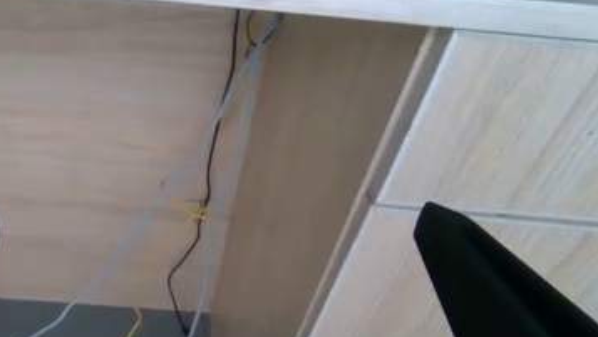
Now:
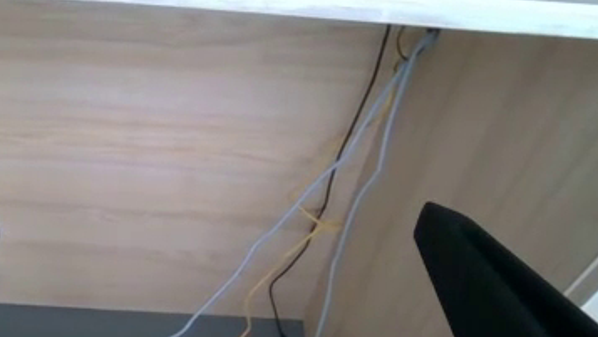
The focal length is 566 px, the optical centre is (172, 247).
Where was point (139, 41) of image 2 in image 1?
out of view
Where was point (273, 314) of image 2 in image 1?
[173, 305]
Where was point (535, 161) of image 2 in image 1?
[315, 145]
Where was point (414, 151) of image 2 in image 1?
[264, 140]
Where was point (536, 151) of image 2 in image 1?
[316, 135]
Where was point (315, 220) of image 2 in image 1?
[200, 210]
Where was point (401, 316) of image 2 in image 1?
[249, 306]
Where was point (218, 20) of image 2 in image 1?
[71, 5]
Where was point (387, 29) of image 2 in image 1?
[237, 14]
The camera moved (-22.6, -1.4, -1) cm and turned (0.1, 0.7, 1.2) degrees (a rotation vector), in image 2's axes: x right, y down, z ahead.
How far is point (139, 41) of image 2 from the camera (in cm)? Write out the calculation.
Same point in image 1: out of view, so can't triangulate
Depth by eye ≈ 82.2 cm
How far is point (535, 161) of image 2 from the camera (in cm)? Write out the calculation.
Same point in image 1: (315, 145)
Lens distortion: small
Without the rotation = (315, 145) rotated by (-0.1, -0.7, -1.2) degrees = (305, 143)
Disparity in x = 305 - 535 = -230 px
Pixels from centre = 305 - 172 = 133 px
Depth = (focal length × move right - pixels from centre × move ahead) / disparity = (566 × (-22.6) - 133 × (-1)) / (-230) = (-12791.6 - (-133)) / (-230) = -12658.6 / (-230) = 55.0 cm
